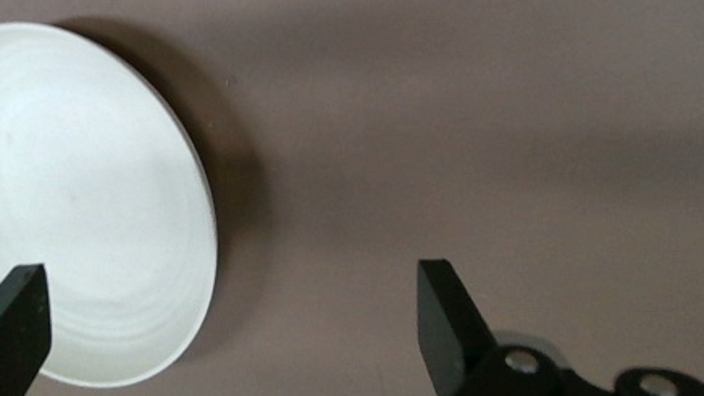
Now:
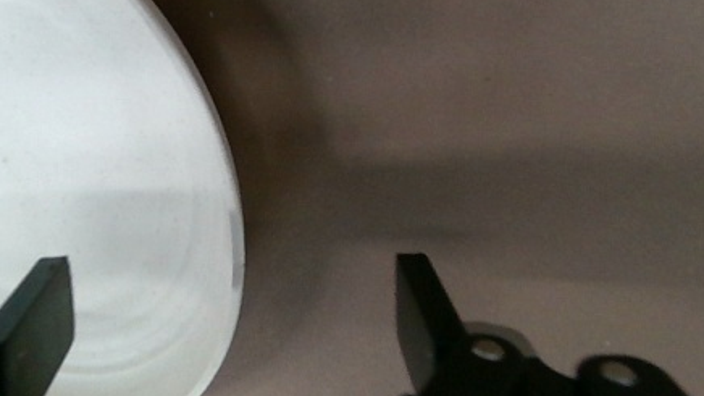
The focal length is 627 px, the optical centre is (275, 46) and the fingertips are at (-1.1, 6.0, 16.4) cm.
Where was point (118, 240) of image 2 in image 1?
[139, 254]
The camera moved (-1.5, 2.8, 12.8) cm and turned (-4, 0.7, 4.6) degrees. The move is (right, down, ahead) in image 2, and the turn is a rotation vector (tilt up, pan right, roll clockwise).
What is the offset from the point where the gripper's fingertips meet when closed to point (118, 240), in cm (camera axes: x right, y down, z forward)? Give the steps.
Same point in image 1: (139, 254)
Lens distortion: small
Corrected for the turn = (139, 254) rotated by (4, -0.7, -4.6) degrees = (149, 217)
Shift in x = 149 - 118 = 31 px
Pixels from centre = 149 - 275 = -126 px
Depth = (focal length * move right - pixels from centre * move ahead) / shift = (627 * (-1.5) - (-126) * 12.8) / 31 = (-940.5 - (-1612.8)) / 31 = 672.3 / 31 = 21.7 cm
Right of the camera = (x - centre x) * depth / focal length = (118 - 275) * 21.7 / 627 = -5.4 cm
Down from the camera = (y - centre y) * depth / focal length = (240 - 46) * 21.7 / 627 = 6.7 cm
Offset = (right, down, depth) - fingertips = (-5.4, 6.7, 21.7) - (-1.1, 6.0, 16.4) = (-4.3, 0.7, 5.3) cm
Between the fingers? no
